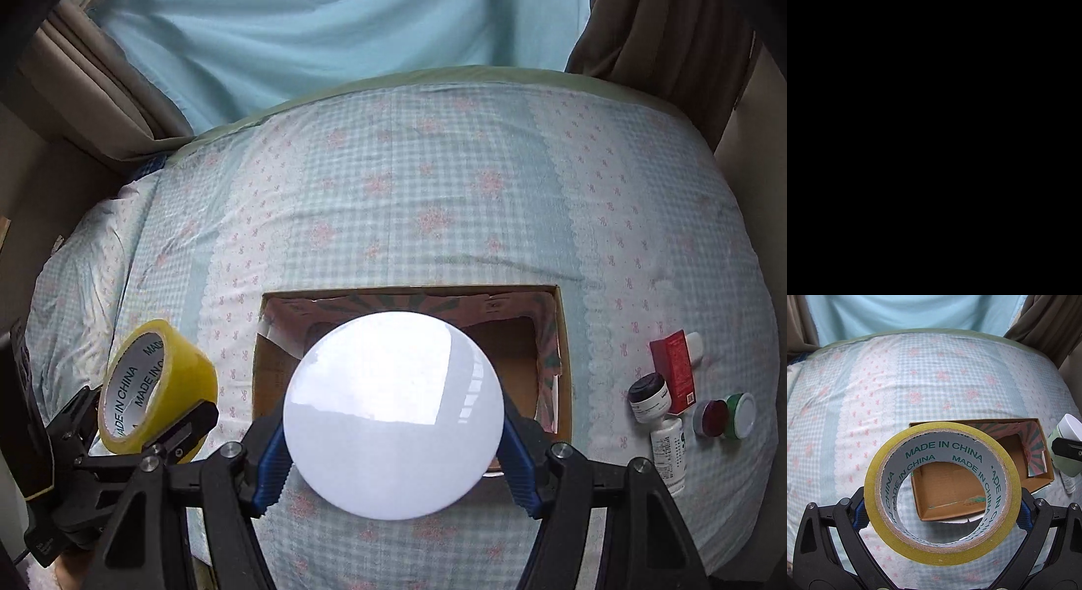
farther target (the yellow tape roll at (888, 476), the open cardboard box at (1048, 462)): open cardboard box
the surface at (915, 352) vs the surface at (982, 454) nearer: surface at (982, 454)
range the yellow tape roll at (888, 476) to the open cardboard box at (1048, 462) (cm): 34.9
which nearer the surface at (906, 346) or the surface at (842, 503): surface at (842, 503)
